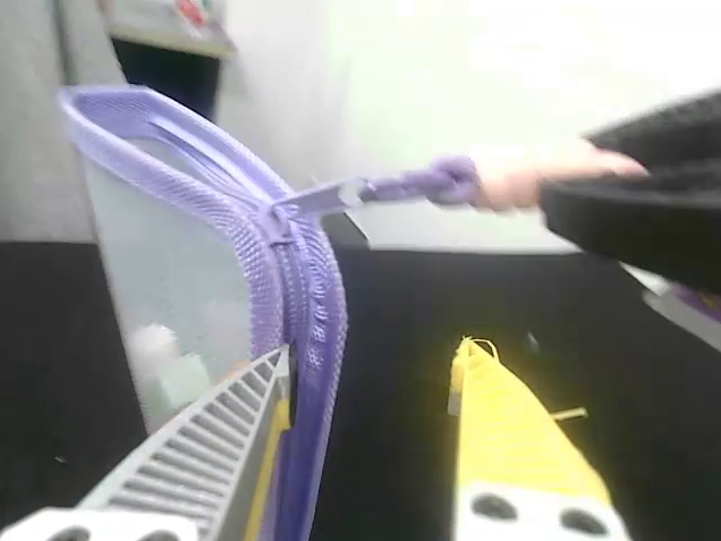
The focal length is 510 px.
[INFO] front-most of pixel 493,492, pixel 331,463: Pixel 493,492.
[INFO] front-most of pixel 17,208, pixel 681,466: Pixel 681,466.
[INFO] front-most of pixel 503,513, pixel 711,40: Pixel 503,513.
[INFO] depth at pixel 251,408: 10.0 centimetres.
[INFO] Distance (pixel 331,463, pixel 17,208): 38.4 centimetres.
